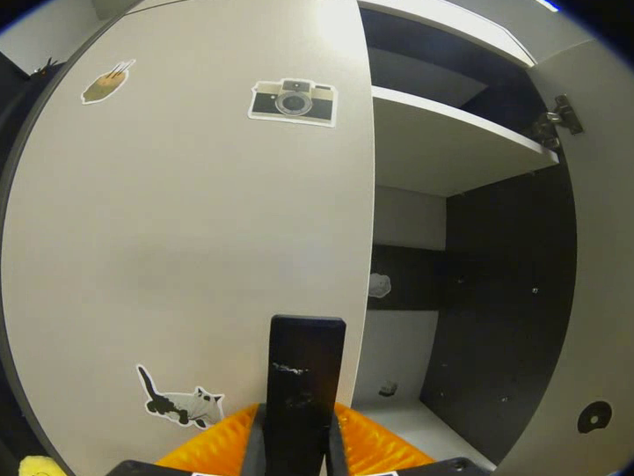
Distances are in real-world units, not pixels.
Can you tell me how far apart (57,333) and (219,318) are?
0.119 m

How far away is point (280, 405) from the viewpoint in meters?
0.103

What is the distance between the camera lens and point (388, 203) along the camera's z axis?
1.581ft

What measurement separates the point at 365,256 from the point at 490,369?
339mm

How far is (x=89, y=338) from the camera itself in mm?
118

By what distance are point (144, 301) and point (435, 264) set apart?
1.555ft

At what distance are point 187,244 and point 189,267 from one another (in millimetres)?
14

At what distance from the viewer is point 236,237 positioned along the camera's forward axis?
139mm

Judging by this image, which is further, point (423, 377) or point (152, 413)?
point (423, 377)

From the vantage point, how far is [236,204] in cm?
14.0

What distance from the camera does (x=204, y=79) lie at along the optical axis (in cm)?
14.6

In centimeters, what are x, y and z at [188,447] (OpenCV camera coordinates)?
(-4.9, 9.1, 7.2)

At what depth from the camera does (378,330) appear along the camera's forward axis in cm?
46.6

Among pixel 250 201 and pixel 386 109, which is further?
pixel 386 109

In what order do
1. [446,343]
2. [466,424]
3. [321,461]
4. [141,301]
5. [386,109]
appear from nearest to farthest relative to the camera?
[321,461], [141,301], [386,109], [466,424], [446,343]

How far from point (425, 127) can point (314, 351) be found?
25.3 cm

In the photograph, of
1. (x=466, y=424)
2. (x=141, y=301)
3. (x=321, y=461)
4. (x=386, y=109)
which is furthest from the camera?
(x=466, y=424)

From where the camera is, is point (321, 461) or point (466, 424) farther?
point (466, 424)

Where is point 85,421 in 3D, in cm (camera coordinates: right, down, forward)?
(-16.5, 14.3, 10.6)

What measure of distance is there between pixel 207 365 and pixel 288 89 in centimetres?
19.0

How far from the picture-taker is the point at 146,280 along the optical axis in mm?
128

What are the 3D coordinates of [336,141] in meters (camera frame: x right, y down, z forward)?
(0.012, -0.063, 0.153)

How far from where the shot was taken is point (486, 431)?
25.8 centimetres
